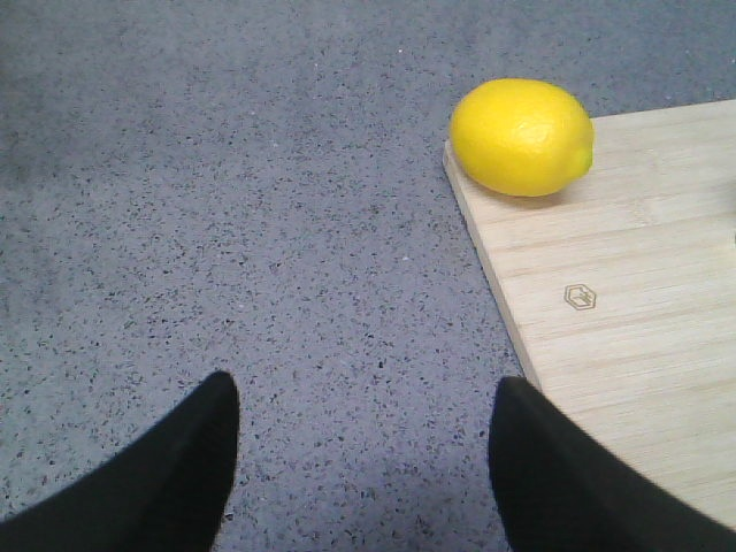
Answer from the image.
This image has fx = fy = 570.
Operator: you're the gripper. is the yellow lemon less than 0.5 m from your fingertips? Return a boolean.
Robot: True
